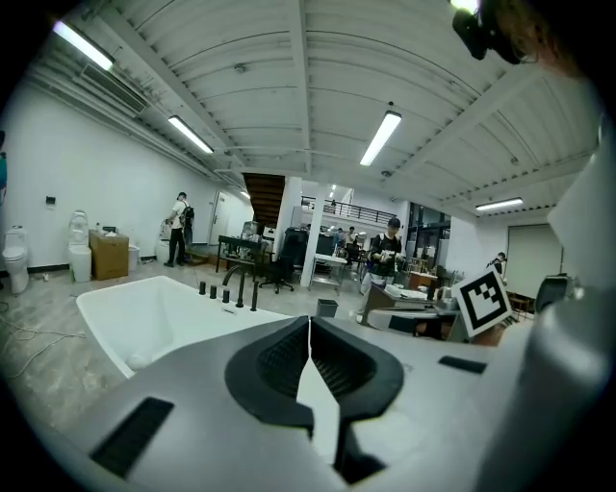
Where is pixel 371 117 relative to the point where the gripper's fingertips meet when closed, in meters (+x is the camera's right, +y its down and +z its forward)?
(0.892, -1.884, 1.453)

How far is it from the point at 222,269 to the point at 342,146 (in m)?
3.954

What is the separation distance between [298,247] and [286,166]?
2.091 metres

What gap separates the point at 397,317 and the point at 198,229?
5.560 metres

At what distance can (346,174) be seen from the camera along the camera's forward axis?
3.461m

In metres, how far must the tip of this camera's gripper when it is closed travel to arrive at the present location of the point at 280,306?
2.369

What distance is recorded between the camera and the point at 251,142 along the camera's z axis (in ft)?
8.682

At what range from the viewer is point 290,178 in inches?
151.11

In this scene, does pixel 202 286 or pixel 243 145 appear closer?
pixel 202 286

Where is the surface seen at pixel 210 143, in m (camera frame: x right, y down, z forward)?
(-2.256, -2.397, 2.589)

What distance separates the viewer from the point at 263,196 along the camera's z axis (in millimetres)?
4647

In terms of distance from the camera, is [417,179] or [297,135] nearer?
[297,135]

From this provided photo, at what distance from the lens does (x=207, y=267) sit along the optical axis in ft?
10.837

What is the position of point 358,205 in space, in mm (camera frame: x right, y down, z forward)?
(2046, -1659, 5537)

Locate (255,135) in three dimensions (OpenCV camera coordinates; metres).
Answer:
(-1.036, -2.215, 2.406)

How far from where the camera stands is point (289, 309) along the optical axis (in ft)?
7.107

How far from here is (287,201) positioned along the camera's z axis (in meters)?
4.026

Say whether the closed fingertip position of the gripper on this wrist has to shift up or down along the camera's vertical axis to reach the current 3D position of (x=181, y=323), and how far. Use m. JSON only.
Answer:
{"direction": "down", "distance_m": 0.381}

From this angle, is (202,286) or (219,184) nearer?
(202,286)

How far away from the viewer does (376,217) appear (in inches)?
217.75

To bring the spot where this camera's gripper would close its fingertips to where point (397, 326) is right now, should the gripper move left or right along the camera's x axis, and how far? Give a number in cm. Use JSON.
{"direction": "right", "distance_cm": 11.5}

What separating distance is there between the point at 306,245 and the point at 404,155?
9.737ft

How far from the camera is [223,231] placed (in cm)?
550.6

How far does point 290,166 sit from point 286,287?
9.701ft

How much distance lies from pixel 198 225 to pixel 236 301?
11.929ft

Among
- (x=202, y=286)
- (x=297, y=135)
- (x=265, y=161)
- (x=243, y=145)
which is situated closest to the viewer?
(x=202, y=286)

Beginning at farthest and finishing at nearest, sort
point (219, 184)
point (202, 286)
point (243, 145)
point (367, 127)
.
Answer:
point (219, 184), point (243, 145), point (367, 127), point (202, 286)
